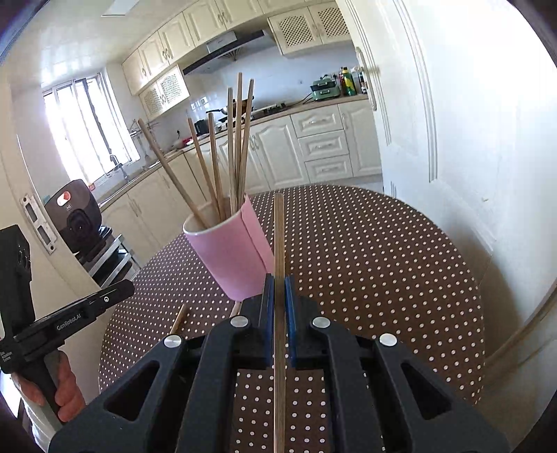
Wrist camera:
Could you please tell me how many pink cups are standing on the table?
One

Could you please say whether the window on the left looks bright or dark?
It looks bright

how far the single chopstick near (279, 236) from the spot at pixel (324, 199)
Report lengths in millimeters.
260

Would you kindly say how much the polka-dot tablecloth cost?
The photo can't show that

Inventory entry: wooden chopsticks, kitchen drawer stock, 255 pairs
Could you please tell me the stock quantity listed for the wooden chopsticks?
The inventory entry lists 255 pairs of wooden chopsticks.

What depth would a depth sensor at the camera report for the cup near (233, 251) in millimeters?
209

